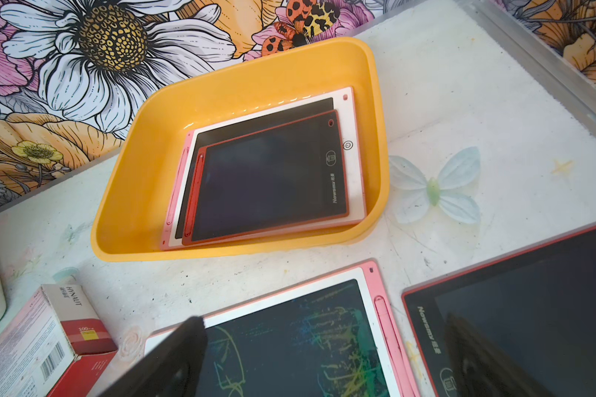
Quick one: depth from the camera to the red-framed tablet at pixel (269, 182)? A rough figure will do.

around 334 mm

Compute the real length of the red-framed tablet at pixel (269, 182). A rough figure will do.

around 230 mm

